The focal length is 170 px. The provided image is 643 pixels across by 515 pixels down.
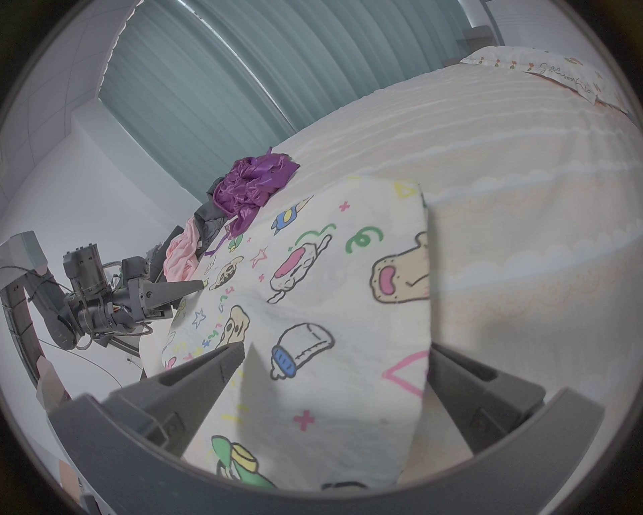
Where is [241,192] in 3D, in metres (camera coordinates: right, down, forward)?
(-0.189, -0.155, 0.373)

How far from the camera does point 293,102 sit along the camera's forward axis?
3.457ft

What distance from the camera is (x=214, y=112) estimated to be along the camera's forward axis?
43.32 inches

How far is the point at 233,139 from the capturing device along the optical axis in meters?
1.317

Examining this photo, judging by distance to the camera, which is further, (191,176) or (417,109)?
(191,176)

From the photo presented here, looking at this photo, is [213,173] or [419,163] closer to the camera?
[419,163]

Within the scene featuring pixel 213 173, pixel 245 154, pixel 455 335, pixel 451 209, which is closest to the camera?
pixel 455 335

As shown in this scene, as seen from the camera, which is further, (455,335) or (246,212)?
(246,212)

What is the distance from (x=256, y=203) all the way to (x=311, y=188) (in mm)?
151

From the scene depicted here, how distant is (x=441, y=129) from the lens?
170mm

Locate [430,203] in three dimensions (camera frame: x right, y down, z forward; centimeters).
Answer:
(8.9, -4.5, 12.4)

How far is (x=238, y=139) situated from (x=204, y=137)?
39.6 centimetres

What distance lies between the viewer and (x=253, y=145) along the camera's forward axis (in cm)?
135.5

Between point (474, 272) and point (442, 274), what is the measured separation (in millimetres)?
19

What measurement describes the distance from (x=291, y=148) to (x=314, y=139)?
8.39 inches

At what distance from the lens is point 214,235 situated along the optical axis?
1.585ft

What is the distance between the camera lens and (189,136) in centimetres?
126.2

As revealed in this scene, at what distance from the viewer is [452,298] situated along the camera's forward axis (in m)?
0.078

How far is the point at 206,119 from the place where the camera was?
1144 mm

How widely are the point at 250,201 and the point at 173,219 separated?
2.198 meters

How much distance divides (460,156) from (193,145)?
218.2 cm

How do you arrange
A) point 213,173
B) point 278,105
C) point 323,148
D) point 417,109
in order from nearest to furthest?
1. point 417,109
2. point 323,148
3. point 278,105
4. point 213,173

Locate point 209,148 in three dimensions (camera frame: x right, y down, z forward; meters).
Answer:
(-1.124, -1.109, 1.381)
